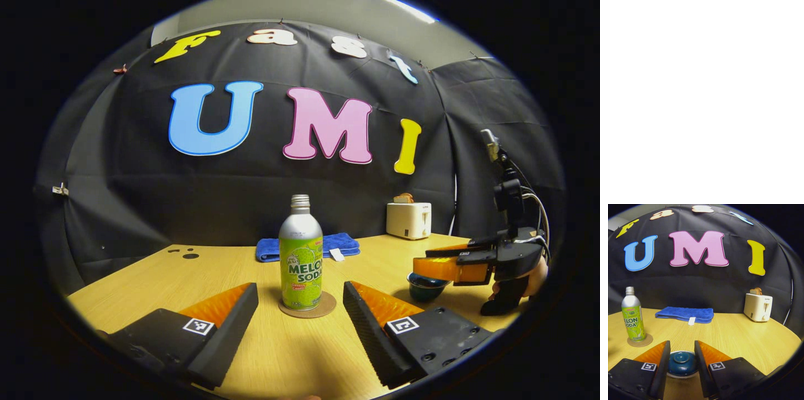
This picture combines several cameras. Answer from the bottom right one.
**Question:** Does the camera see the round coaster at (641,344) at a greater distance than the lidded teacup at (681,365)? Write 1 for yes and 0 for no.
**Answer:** 1

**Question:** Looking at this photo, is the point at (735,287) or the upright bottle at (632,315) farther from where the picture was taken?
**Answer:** The point at (735,287).

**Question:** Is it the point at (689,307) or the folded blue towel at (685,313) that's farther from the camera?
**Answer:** The point at (689,307).

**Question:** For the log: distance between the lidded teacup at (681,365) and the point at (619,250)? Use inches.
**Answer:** 43in.

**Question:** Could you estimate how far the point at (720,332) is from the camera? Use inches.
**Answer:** 14in.

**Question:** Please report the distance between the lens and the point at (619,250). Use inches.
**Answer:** 15in.

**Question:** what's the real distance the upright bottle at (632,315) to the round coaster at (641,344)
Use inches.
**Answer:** 4in.

